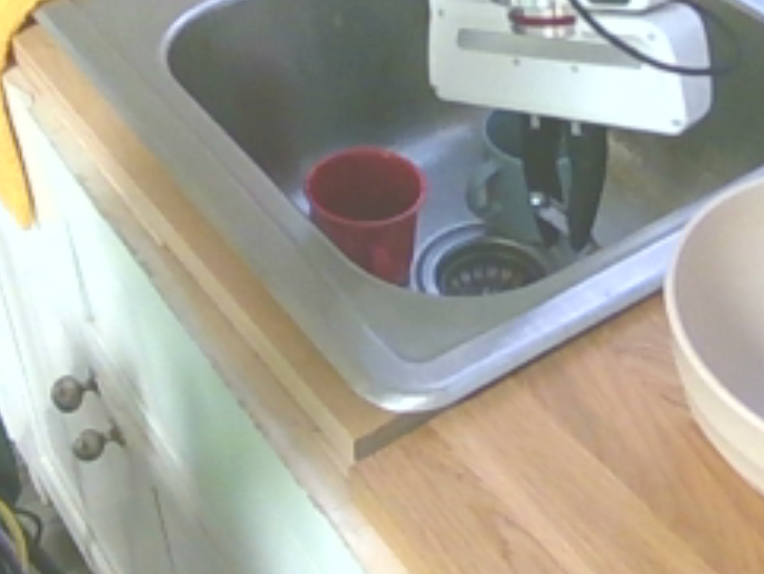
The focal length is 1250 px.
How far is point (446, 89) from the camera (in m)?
0.855
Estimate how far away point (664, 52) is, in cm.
72.9
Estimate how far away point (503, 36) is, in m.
0.812
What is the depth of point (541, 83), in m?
0.801
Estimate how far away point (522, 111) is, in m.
0.827
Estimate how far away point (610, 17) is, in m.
0.741
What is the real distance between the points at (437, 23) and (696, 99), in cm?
18.9
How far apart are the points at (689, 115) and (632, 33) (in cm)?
6.0
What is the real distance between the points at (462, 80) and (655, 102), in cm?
14.8
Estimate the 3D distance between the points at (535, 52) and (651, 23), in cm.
9.6
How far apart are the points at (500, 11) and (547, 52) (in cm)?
4.2
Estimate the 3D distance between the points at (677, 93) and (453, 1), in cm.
17.2
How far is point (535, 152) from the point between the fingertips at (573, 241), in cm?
6.9
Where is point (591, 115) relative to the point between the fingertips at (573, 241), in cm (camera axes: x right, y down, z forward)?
0.4, -8.6, -6.5
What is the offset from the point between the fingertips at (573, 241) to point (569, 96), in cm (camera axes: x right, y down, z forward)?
-0.9, -9.8, -6.0
